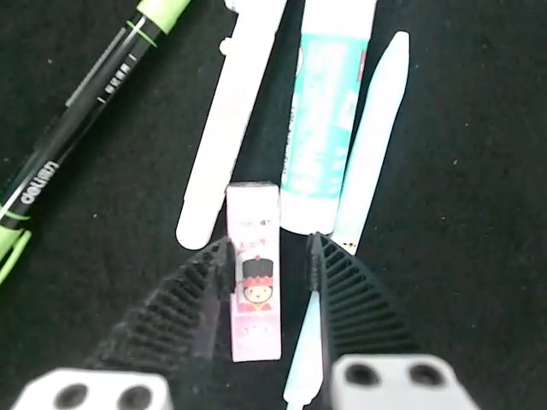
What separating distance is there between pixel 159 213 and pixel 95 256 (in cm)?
2.6

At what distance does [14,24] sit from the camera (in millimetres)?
113

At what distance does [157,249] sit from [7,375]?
0.232 ft

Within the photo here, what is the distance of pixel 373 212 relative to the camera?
136 millimetres

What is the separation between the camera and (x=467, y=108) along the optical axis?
0.132m

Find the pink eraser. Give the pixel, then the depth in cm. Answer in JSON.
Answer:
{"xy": [254, 291], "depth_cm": 12.8}

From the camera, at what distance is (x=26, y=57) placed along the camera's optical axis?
0.115 m

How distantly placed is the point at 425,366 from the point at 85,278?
110 millimetres

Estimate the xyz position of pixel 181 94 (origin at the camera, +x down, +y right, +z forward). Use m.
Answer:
(-0.035, -0.031, 0.122)

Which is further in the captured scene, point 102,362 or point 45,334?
point 45,334

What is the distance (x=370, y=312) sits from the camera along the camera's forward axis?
0.323 feet

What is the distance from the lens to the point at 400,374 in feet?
0.256

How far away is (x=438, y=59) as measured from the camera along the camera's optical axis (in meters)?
0.128

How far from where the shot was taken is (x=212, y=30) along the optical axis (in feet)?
0.392

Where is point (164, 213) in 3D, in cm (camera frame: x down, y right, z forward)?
(0.3, -3.9, 13.0)

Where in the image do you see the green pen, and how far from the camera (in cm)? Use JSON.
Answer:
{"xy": [67, 128], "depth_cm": 11.7}

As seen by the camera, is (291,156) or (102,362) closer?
(102,362)

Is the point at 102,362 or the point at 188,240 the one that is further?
the point at 188,240

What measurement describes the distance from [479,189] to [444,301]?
4.4 centimetres
